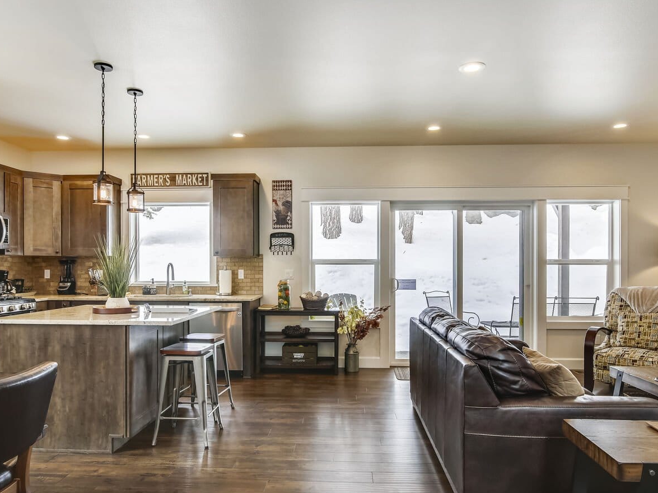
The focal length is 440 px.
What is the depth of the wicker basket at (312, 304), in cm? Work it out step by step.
Opposite edges: (300, 299), (328, 298)
Actual size: about 34.3 cm
Size in the image = sqrt((328 - 300)^2 + (299 - 298)^2) = 28 px
Distance from the camera = focal length * actual size / size in the image = 440 * 34.3 / 28 = 539.0 cm
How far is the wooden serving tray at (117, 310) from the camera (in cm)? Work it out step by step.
Opposite edges: (92, 310), (137, 310)
Actual size: about 33.5 cm
Size in the image = 137 - 92 = 45 px
Distance from the camera = focal length * actual size / size in the image = 440 * 33.5 / 45 = 327.6 cm
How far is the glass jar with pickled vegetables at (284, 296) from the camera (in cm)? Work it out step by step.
Opposite edges: (283, 279), (283, 309)
Actual size: about 36.5 cm
Size in the image = 309 - 279 = 30 px
Distance from the camera = focal length * actual size / size in the image = 440 * 36.5 / 30 = 535.3 cm
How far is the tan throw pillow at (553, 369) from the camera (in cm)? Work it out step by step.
Opposite edges: (522, 348), (584, 393)
Actual size: about 39.0 cm
Size in the image = sqrt((584 - 522)^2 + (393 - 348)^2) = 77 px
Distance from the camera = focal length * actual size / size in the image = 440 * 39.0 / 77 = 222.9 cm
